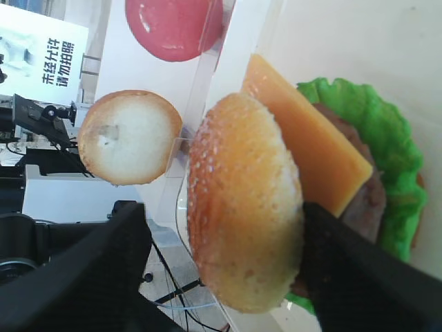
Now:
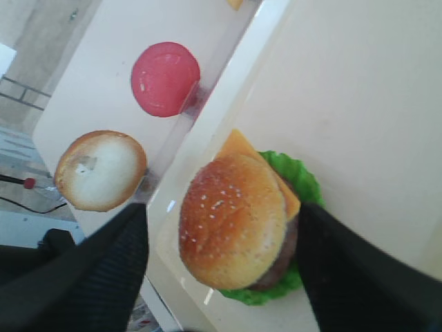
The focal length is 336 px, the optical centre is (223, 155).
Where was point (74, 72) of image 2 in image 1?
[111, 31]
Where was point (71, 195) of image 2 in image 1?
[102, 172]
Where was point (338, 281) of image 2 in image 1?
on the gripper
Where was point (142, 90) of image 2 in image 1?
[147, 30]
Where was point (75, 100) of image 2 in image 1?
[116, 62]
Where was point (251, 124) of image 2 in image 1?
[295, 43]
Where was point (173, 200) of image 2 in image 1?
hidden
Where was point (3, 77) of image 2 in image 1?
[82, 54]
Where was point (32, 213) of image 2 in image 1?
hidden
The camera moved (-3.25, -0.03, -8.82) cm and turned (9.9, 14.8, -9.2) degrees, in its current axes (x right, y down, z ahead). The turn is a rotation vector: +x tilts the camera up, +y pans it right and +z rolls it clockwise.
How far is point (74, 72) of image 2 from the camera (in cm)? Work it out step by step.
In image 1: (111, 31)
Lens distortion: small
Without the rotation = (111, 31) rotated by (-9.9, -14.8, 9.2) degrees = (32, 59)
Disparity in x = 32 - 74 = -42 px
Pixels from centre = 32 - 223 = -191 px
Depth = (focal length × move right - pixels from centre × move ahead) / disparity = (336 × (-3.25) - (-191) × (-8.82)) / (-42) = (-1092 - 1684.62) / (-42) = -2776.62 / (-42) = 66.1 cm
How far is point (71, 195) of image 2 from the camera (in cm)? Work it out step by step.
In image 1: (102, 172)
Lens distortion: small
Without the rotation = (102, 172) rotated by (-9.9, -14.8, 9.2) degrees = (-19, 207)
Disparity in x = -19 - 71 = -90 px
Pixels from centre = -19 - 223 = -242 px
Depth = (focal length × move right - pixels from centre × move ahead) / disparity = (336 × (-3.25) - (-242) × (-8.82)) / (-90) = (-1092 - 2134.44) / (-90) = -3226.44 / (-90) = 35.8 cm
